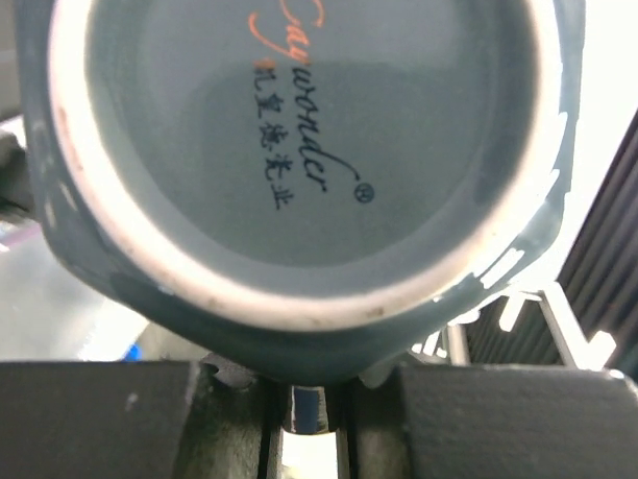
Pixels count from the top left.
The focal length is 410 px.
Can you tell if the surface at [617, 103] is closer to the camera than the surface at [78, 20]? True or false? False
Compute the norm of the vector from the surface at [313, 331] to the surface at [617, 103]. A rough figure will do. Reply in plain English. Around 31 in.
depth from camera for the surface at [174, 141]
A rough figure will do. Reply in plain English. Depth: 3 in.
